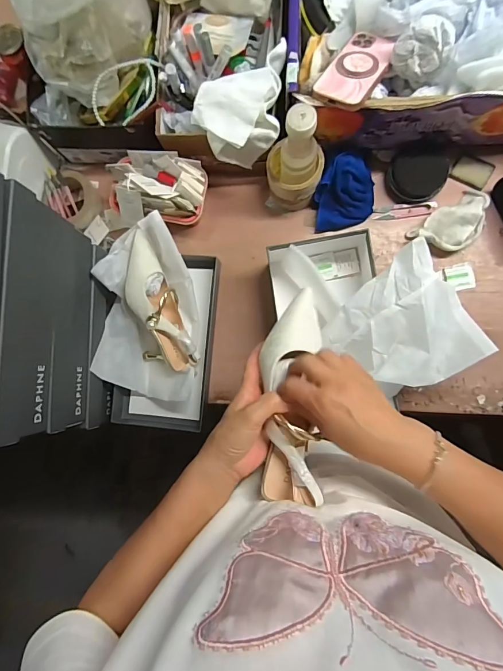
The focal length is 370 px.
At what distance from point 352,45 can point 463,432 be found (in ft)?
3.619

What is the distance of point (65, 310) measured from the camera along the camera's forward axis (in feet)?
1.711

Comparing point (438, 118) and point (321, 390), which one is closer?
point (321, 390)

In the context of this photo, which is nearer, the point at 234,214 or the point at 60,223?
the point at 60,223

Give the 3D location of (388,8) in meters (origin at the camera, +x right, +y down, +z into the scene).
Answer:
(0.188, -0.451, 0.529)

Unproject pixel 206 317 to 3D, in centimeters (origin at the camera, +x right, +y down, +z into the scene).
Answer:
(-8.1, -3.2, 66.1)

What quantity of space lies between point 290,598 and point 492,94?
63.4 cm

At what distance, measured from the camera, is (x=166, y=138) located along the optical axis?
601mm

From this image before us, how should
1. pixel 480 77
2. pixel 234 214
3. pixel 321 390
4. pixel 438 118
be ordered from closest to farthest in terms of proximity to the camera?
pixel 321 390, pixel 480 77, pixel 438 118, pixel 234 214

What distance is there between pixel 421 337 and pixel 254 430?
27.0cm

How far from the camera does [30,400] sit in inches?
17.60

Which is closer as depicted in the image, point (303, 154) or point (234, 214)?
point (303, 154)

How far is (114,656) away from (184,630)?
5.1 cm

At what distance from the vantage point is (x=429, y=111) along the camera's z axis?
0.541 meters

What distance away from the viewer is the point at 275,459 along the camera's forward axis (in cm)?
40.2

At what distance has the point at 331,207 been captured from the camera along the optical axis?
2.080ft

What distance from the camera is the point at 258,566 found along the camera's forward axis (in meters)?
0.259

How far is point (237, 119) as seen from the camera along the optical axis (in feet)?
1.808

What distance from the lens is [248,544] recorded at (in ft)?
0.924

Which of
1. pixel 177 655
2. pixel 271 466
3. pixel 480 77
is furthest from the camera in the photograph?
pixel 480 77

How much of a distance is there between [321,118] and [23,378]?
22.56 inches

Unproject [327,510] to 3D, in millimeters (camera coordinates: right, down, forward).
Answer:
(72, 167, 352)

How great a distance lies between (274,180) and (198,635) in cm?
58.8
